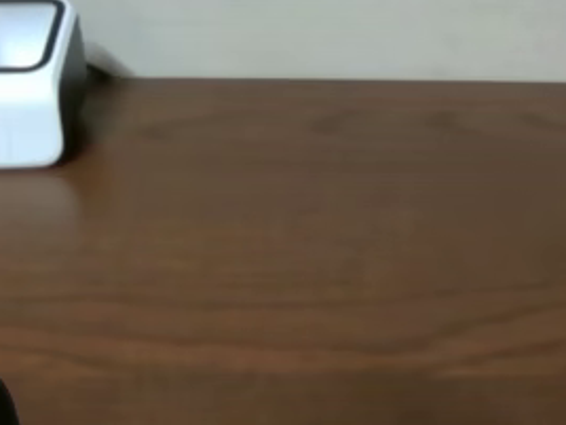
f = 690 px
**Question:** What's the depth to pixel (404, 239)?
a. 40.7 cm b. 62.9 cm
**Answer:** a

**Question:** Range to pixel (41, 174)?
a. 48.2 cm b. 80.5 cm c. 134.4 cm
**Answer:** a

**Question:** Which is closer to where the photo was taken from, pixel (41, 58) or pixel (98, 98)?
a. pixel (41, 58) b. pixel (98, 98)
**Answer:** a

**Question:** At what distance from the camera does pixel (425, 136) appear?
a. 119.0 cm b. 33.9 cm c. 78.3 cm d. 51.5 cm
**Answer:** d

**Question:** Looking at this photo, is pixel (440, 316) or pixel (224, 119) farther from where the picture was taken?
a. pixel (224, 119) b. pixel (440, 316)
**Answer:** a

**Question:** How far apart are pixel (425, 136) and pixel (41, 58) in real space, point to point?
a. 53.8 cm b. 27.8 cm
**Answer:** b

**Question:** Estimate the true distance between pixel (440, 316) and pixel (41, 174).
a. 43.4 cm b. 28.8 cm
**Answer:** b

